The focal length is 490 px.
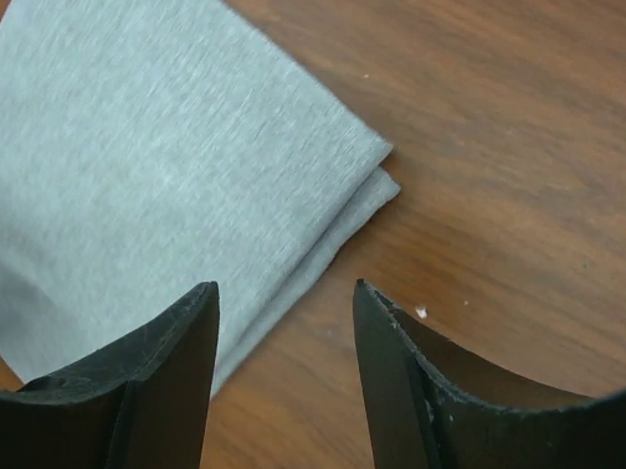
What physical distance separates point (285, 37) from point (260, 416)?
20.0 centimetres

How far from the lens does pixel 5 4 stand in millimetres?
295

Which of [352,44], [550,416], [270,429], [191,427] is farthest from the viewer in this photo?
[270,429]

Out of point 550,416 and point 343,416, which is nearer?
point 550,416

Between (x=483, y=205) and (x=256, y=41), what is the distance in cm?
13.8

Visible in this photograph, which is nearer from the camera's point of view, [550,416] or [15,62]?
[550,416]

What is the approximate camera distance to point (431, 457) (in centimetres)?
7.0

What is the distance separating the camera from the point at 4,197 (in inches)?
11.74

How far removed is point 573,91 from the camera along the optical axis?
215mm

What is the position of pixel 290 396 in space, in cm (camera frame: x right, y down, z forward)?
(-1.2, 8.6, 25.8)

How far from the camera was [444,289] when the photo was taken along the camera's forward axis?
234 mm

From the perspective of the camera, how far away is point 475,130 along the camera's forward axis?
226 mm

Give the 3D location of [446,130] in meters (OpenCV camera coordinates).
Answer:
(0.062, -0.048, 0.230)

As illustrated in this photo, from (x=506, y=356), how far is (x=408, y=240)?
6.9 cm

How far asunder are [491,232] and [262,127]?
121 millimetres

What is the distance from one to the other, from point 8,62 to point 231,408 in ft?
0.826

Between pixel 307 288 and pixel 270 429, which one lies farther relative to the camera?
pixel 270 429

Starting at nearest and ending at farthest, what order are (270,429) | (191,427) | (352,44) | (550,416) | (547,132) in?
(550,416), (191,427), (547,132), (352,44), (270,429)

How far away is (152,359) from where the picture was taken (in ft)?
0.281

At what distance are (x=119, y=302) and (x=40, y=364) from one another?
0.245 feet

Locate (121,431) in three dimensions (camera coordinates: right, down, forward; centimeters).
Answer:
(-2.6, 2.6, 6.3)

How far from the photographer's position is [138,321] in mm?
273

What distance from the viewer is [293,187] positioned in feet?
0.742
